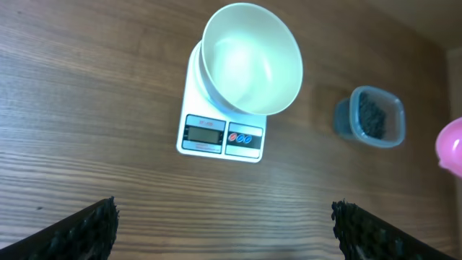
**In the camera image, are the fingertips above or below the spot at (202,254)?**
above

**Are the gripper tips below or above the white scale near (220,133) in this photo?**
below

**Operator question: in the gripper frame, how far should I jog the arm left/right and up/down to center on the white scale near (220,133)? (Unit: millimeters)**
left by 18; down by 102

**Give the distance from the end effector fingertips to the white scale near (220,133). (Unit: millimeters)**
294

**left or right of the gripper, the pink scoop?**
right

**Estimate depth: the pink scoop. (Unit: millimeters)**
259

